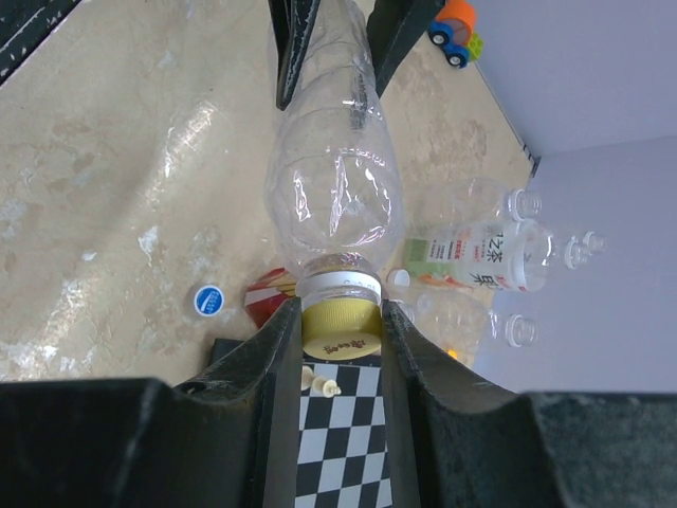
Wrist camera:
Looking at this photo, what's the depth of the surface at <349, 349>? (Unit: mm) 147 millimeters
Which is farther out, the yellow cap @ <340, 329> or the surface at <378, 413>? the surface at <378, 413>
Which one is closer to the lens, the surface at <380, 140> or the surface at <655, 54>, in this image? the surface at <380, 140>
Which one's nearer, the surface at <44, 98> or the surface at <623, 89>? the surface at <44, 98>
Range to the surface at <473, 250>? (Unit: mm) 507 millimeters
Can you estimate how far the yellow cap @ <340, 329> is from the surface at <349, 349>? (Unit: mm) 14 millimeters
